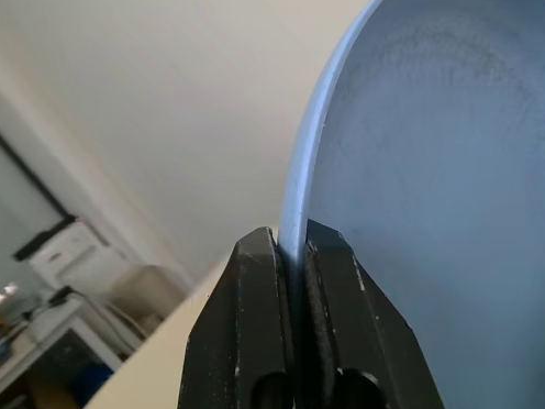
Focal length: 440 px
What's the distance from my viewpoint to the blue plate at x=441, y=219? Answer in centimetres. 14.6
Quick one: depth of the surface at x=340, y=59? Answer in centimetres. 9.4
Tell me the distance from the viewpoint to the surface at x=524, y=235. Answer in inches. 6.9
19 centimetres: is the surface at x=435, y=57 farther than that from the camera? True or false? False
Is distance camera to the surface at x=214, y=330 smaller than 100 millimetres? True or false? True
